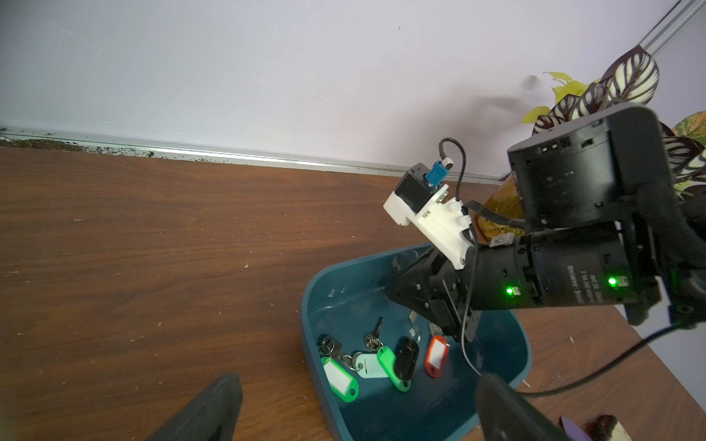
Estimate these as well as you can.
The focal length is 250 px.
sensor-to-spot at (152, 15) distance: 10in
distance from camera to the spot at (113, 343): 8in
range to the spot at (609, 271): 6in
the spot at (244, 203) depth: 13in
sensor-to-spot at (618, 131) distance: 5in
